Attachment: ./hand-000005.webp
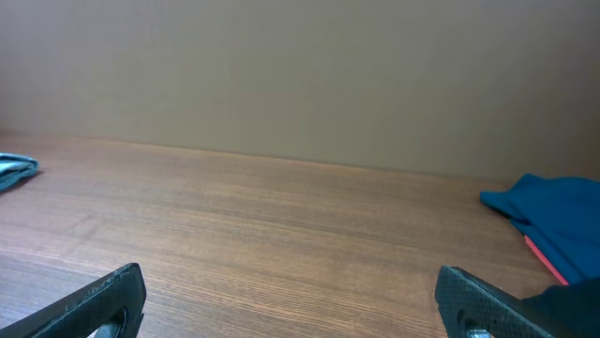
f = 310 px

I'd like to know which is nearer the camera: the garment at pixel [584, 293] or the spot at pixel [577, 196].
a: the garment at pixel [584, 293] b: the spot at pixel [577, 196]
a

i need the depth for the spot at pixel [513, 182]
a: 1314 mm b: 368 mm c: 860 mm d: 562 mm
d

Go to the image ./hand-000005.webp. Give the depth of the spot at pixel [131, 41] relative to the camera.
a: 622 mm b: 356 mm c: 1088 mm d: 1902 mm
a

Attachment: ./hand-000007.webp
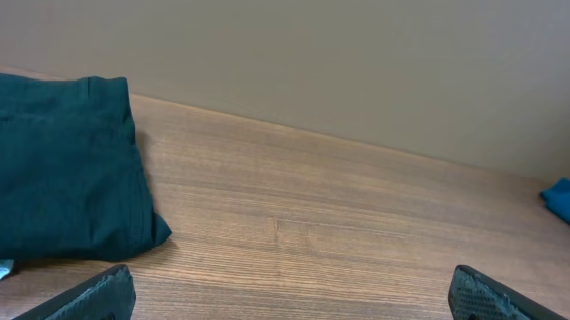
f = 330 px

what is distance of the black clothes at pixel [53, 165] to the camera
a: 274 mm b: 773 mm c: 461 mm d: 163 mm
a

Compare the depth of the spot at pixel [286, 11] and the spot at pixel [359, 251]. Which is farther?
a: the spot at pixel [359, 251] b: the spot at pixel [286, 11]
b

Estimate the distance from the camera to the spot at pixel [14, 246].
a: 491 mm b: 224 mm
b

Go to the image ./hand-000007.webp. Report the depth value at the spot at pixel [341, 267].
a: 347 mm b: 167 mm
a

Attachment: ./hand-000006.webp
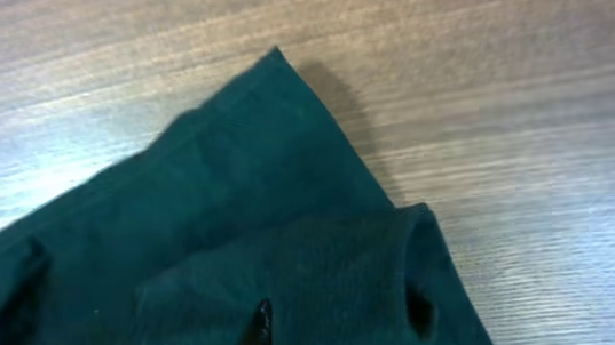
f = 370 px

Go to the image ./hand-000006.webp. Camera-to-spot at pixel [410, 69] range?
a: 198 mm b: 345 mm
a

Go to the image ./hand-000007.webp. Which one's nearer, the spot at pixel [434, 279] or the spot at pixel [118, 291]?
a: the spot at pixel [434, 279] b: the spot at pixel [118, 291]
b

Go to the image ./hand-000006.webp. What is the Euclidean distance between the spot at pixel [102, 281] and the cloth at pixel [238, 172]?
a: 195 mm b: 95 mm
b

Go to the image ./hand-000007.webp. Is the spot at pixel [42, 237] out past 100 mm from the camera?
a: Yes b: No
a

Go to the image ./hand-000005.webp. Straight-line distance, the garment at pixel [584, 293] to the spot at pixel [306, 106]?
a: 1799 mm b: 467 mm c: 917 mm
b

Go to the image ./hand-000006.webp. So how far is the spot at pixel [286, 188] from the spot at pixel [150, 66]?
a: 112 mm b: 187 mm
a

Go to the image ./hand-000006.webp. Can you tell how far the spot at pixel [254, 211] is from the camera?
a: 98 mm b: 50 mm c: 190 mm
c

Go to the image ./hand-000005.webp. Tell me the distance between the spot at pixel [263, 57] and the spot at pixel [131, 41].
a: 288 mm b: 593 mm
a

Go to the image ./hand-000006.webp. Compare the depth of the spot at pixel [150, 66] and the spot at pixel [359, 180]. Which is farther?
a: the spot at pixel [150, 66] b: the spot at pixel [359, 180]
a

